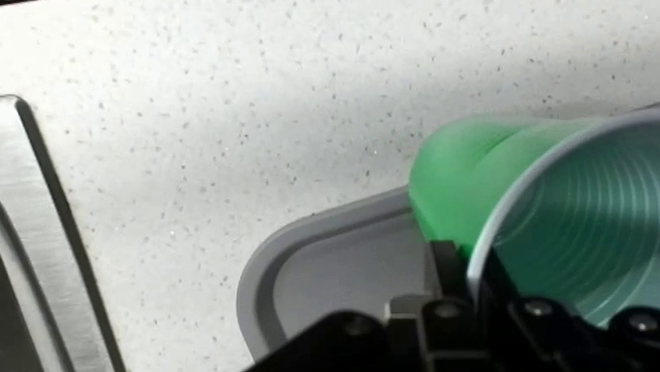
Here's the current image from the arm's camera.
| the spot at (232, 28) depth estimate | 32.7 cm |
| the spot at (232, 28) ↔ the spot at (129, 351) distance | 20.5 cm |
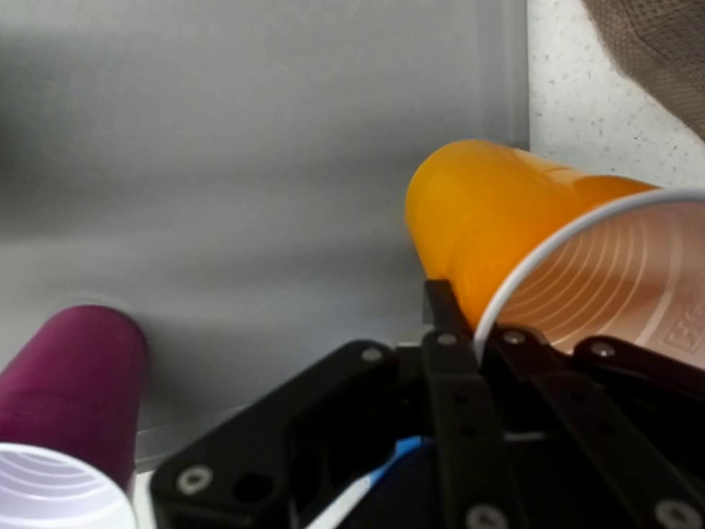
| the spot at (324, 150) depth estimate | 28.4 cm |
| the spot at (607, 300) ↔ the spot at (565, 292) distance | 1.6 cm |
